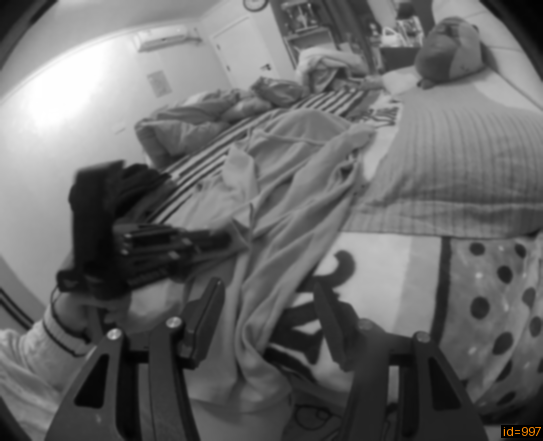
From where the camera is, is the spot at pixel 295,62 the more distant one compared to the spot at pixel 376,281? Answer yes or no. yes
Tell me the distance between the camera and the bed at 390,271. 6.0 in
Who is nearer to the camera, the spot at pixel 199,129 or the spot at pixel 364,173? the spot at pixel 364,173
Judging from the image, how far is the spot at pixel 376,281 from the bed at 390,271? 0.6 in
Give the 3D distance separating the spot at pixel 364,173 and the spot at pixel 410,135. 4.0 in
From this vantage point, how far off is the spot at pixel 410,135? 7.4 in
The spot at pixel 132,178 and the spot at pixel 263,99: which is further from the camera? the spot at pixel 263,99
